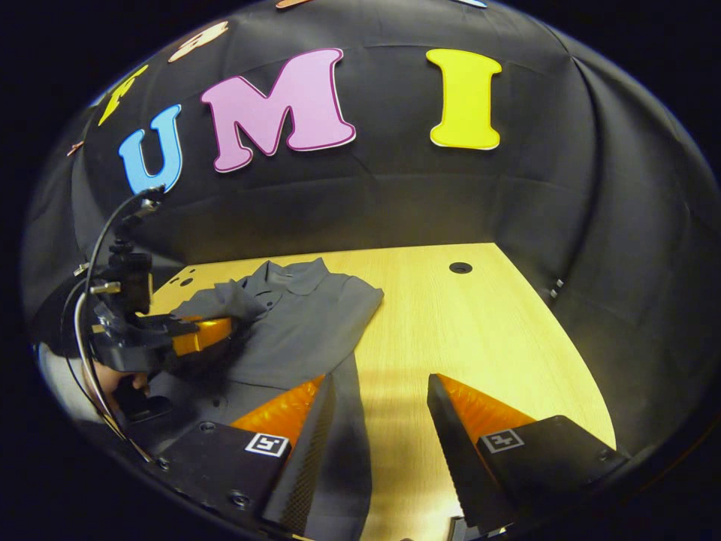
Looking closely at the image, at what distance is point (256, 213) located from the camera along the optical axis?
1.927 feet

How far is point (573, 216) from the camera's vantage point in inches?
17.59

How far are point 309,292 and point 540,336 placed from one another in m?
0.462

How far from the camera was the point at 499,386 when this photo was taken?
9.52 inches

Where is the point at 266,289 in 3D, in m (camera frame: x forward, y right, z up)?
(0.549, -0.227, -0.051)

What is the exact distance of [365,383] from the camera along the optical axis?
0.293 meters

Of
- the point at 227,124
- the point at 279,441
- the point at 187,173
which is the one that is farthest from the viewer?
the point at 187,173

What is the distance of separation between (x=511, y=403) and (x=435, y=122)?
1.877 feet

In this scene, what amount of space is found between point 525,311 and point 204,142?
2.710ft

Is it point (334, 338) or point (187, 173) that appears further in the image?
point (187, 173)

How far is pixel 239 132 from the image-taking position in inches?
16.31

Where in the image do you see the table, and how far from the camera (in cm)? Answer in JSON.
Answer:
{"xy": [481, 330], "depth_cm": 34.3}

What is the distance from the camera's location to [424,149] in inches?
17.60

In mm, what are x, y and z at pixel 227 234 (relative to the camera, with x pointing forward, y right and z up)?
(642, -405, 126)

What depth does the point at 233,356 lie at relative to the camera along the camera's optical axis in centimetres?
34.3

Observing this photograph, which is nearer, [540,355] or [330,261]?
[540,355]

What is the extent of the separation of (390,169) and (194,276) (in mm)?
731

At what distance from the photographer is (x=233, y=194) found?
1.773ft

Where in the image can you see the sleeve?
(218, 304)
